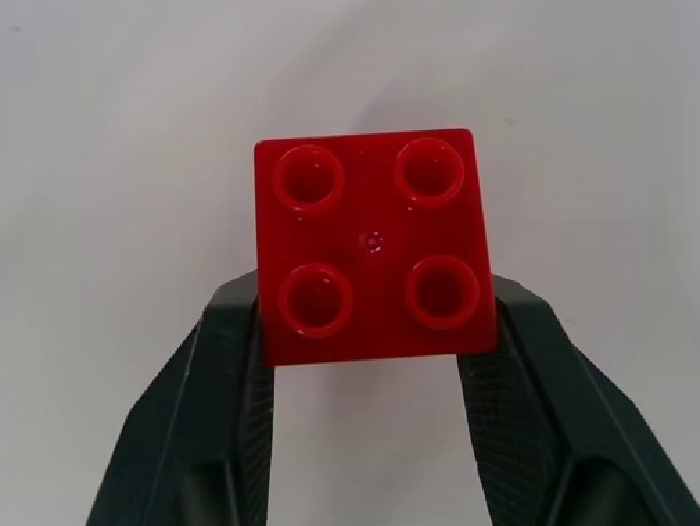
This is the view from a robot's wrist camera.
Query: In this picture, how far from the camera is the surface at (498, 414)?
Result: Estimated at 3.0 inches.
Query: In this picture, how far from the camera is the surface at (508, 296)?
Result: Estimated at 3.2 inches.
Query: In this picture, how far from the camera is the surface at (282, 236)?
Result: Estimated at 3.1 inches.
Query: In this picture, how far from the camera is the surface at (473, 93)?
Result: Estimated at 5.3 inches.
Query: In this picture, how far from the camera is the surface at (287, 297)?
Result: Estimated at 3.0 inches.
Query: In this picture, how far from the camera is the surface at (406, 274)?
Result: Estimated at 3.1 inches.
